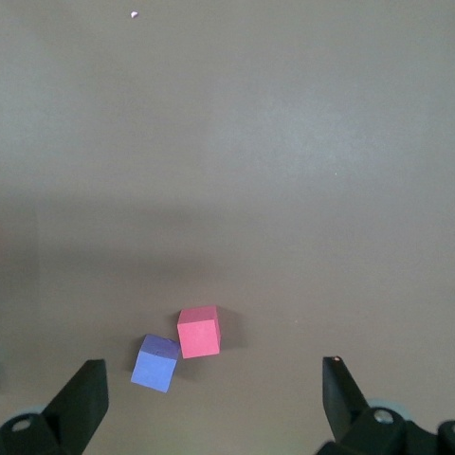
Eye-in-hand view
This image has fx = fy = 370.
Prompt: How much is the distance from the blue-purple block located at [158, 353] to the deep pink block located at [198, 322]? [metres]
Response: around 0.087 metres

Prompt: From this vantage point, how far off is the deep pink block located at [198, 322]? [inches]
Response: around 22.5 inches

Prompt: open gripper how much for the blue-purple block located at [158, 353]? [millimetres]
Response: around 60 millimetres

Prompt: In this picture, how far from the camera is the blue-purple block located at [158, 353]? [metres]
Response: around 0.589 metres

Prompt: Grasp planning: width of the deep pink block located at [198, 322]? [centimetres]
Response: around 6.4 centimetres

